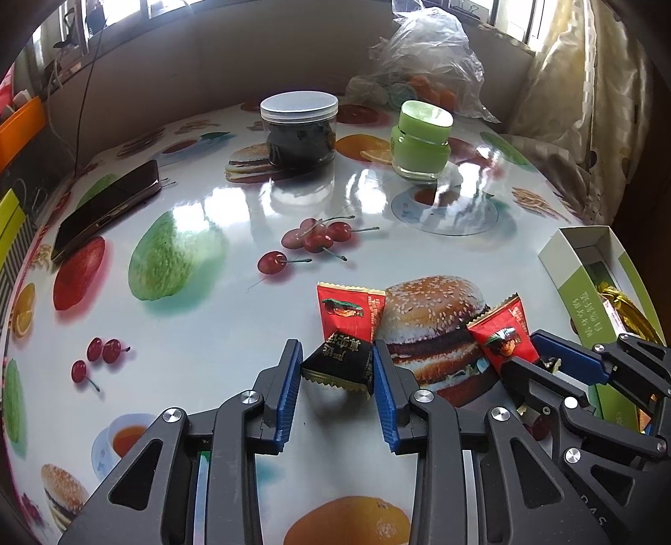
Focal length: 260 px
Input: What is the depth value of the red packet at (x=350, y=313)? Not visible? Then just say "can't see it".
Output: 123 mm
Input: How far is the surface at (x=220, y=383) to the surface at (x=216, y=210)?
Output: 136 mm
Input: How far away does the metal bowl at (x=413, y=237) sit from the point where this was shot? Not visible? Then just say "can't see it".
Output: can't see it
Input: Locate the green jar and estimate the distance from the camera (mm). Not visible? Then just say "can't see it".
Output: (x=422, y=144), 192 mm
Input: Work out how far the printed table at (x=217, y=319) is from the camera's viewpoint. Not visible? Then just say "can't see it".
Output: 138 mm
